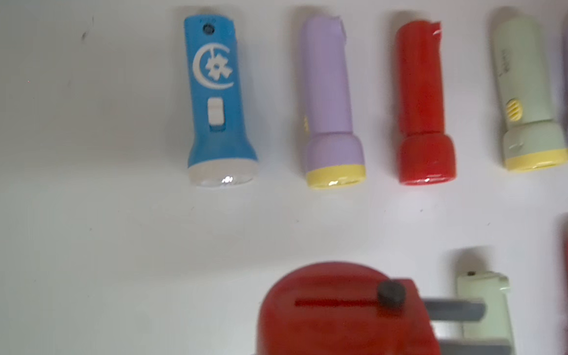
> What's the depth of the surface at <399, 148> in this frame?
24.9 cm.
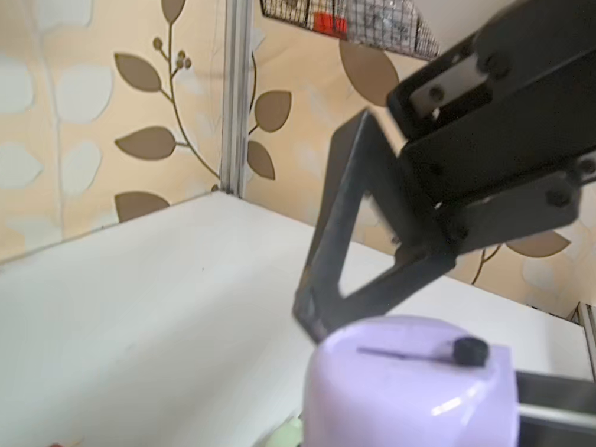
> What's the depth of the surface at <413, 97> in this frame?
14.8 cm.
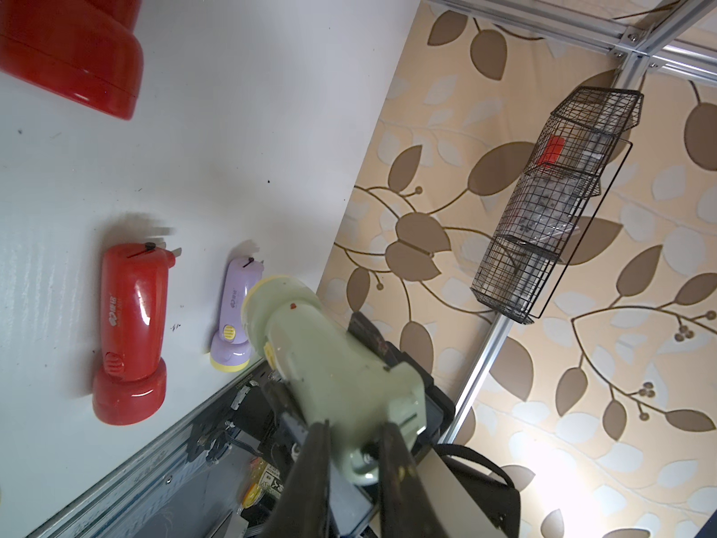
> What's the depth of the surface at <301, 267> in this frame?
53.2 cm.
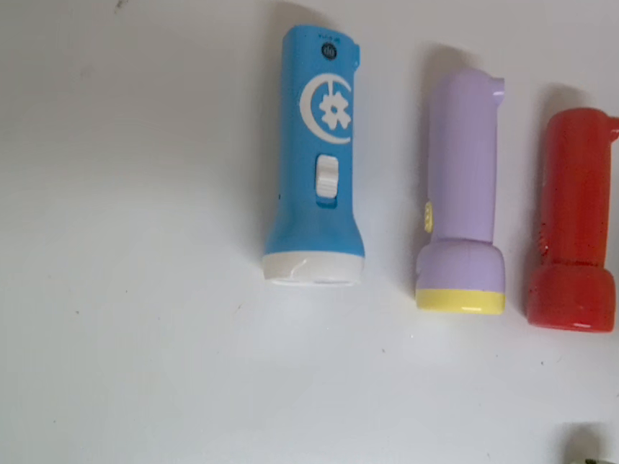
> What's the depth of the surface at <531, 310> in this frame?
26.7 cm.
